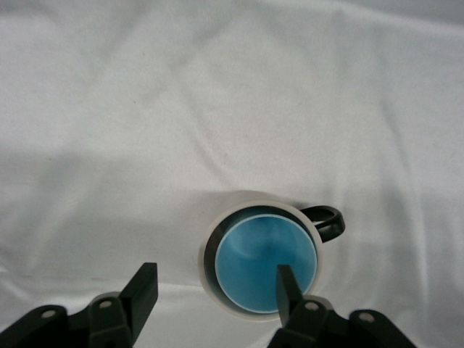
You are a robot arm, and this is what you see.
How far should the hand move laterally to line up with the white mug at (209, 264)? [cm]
0.9 cm to the left, approximately.
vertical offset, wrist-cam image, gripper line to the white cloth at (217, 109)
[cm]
Roughly 11.8 cm up.
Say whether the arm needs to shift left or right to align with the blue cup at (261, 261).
Right.
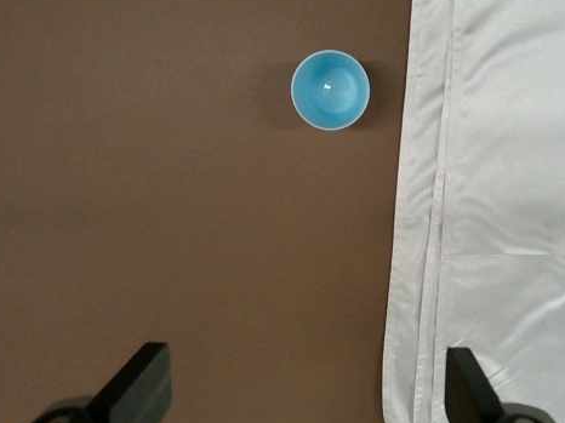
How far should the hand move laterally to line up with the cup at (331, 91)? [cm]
0.2 cm to the right, approximately.
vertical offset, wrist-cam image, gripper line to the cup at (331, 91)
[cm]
Roughly 14.1 cm up.
